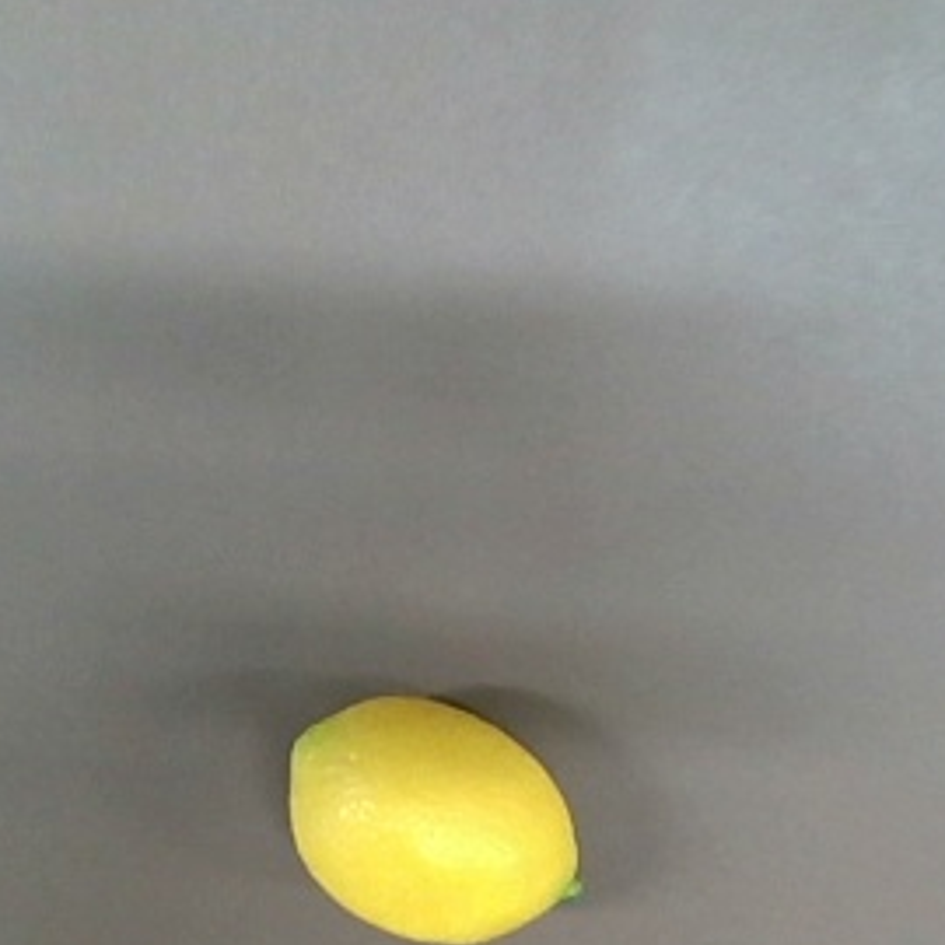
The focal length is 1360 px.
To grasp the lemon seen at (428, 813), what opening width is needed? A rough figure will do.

0.07 m

